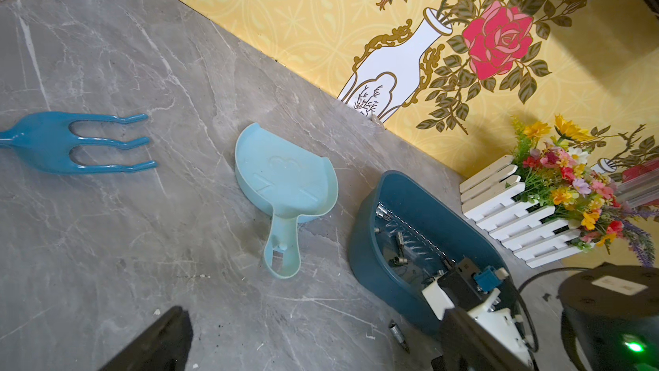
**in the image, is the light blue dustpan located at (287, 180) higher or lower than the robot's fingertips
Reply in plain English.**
In the image, the light blue dustpan located at (287, 180) appears higher than the robot's fingertips.

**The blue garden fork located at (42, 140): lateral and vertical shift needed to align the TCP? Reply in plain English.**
Approximately 23 cm to the left and 1 cm up.

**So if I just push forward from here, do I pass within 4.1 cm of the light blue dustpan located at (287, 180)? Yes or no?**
no

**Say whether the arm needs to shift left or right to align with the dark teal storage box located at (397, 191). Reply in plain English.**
I'm going with right.

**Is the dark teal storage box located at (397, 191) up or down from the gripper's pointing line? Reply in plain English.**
For pointing at the dark teal storage box located at (397, 191), the required vertical shift in the end effector's frame is down.

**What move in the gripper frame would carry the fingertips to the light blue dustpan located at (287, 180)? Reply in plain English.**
In the tool frame, the offset from the fingertips to the light blue dustpan located at (287, 180) is 3 cm to the left, 8 cm down and 25 cm forward.

